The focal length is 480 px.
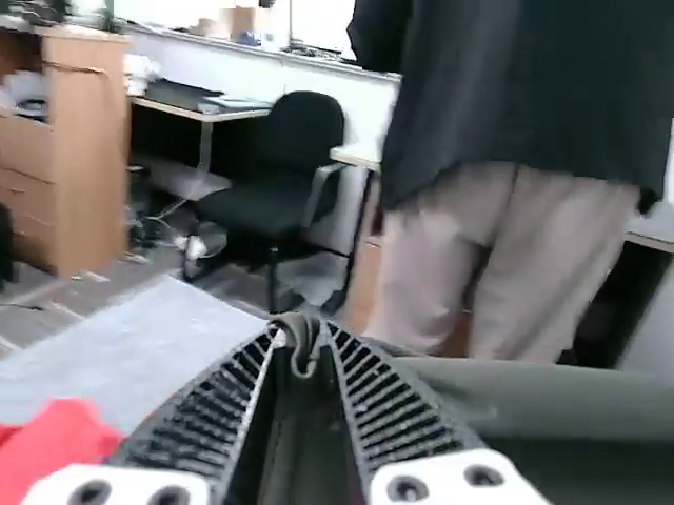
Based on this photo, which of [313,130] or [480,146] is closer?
[480,146]

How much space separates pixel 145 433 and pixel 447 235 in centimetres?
63.8

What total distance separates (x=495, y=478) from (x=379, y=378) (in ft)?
0.10

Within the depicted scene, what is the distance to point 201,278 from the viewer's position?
1.84 metres

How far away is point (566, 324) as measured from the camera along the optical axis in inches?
27.88

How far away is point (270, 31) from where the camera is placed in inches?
80.58

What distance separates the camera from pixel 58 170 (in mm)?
1591

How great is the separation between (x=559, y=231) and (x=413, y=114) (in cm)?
25.0

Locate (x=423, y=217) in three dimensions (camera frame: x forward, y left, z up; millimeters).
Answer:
(693, -144, 43)

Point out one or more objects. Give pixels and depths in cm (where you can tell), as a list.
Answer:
- table [159,337]
- red cloth [52,442]
- wooden cabinet [62,148]: 157.7 cm
- office chair [279,178]
- olive shirt [527,405]

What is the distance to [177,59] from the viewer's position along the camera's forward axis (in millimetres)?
2067

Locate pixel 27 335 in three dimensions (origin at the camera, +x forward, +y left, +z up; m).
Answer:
(1.445, 0.890, -0.266)

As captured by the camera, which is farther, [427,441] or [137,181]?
[137,181]

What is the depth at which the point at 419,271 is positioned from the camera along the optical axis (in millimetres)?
728

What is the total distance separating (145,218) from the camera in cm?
203.1

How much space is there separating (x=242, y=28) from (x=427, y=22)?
1673 millimetres

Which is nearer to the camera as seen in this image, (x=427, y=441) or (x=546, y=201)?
(x=427, y=441)

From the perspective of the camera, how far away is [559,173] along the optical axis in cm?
60.7
